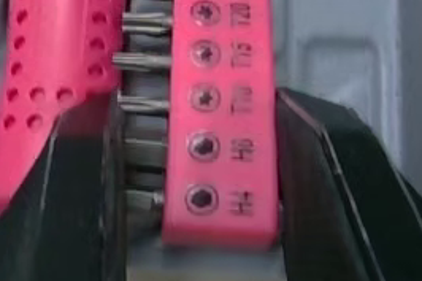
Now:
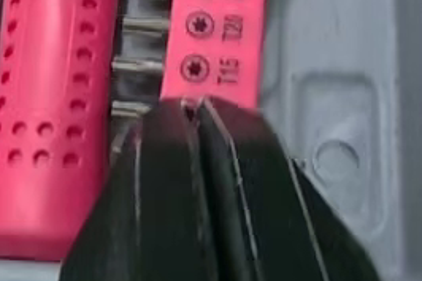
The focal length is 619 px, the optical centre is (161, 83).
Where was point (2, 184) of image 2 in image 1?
[22, 149]
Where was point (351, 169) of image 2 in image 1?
hidden
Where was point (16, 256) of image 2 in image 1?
hidden
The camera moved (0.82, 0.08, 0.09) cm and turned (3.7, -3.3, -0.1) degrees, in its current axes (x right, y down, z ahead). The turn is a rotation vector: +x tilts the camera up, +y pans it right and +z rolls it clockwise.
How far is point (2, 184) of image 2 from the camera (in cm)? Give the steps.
Same point in image 1: (22, 149)
Lens distortion: small
Corrected for the turn = (22, 149) rotated by (-3.7, 3.3, 0.1) degrees = (58, 189)
Parallax in x = 58 − 2 = 56 px
Pixels from centre = 58 − 161 = -103 px
Depth = (focal length × move right − pixels from centre × move ahead) / parallax = (619 × 0.82 − (-103) × 0.09) / 56 = (507.58 − (-9.27)) / 56 = 516.85 / 56 = 9.2 cm
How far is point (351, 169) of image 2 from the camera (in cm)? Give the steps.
Same point in image 1: hidden, so can't triangulate
Depth ≈ 10.7 cm
